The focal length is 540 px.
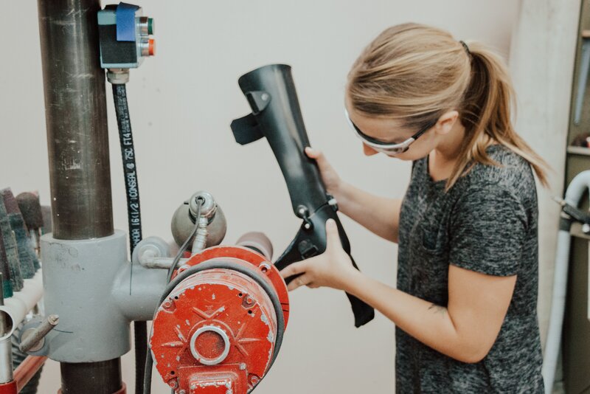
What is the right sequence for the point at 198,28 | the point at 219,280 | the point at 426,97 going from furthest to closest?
the point at 198,28 → the point at 426,97 → the point at 219,280

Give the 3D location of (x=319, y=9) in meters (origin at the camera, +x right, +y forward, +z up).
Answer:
(0.08, 1.68, 0.59)

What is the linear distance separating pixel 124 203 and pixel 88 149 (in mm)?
945

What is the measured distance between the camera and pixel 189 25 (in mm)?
1625

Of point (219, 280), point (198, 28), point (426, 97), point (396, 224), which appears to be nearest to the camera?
point (219, 280)

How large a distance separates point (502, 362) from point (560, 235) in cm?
76

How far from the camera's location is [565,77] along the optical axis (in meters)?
1.66

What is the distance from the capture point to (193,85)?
1.66 metres

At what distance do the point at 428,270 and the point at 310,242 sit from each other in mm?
255

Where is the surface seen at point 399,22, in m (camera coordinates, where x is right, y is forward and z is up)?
(0.34, 1.73, 0.56)

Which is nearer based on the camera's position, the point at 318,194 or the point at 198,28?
the point at 318,194

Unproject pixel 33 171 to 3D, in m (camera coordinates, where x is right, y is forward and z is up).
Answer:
(-0.80, 1.63, 0.08)

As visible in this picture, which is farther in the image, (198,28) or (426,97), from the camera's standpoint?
(198,28)

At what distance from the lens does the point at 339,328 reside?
6.06 feet

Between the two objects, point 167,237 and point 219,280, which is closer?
point 219,280

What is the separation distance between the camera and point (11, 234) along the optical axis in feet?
2.90

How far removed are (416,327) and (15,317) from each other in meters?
0.69

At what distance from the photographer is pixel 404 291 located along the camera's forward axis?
123 cm

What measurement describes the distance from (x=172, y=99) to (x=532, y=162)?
1.07 metres

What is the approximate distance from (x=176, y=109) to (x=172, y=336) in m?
1.12

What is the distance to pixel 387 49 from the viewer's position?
94 cm

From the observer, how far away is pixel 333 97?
1.72 m

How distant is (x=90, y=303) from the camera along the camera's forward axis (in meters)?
0.77
